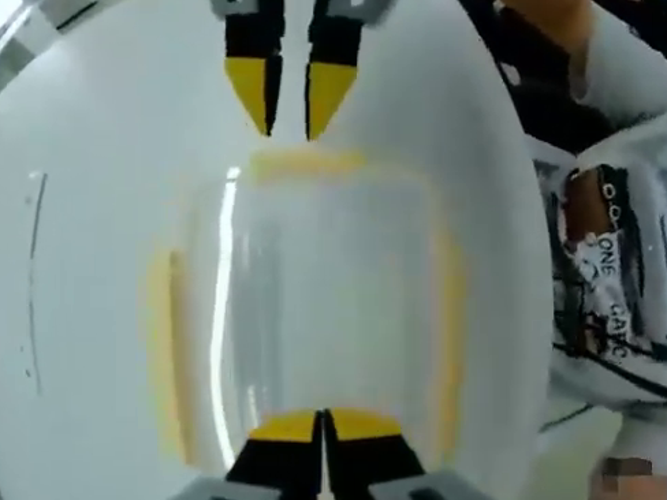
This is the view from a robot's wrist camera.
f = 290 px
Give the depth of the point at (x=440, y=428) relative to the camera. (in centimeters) 18.5 cm or so.
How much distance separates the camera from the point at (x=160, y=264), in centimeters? It's about 20.5 cm away.
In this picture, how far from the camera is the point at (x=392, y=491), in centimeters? The camera is 4.8 cm from the point at (x=392, y=491).
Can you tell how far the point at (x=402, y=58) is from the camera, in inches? Maybe 9.5 in.
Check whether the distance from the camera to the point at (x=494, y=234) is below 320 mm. Yep.
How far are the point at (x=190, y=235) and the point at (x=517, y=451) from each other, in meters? Straight line: 0.352 m.
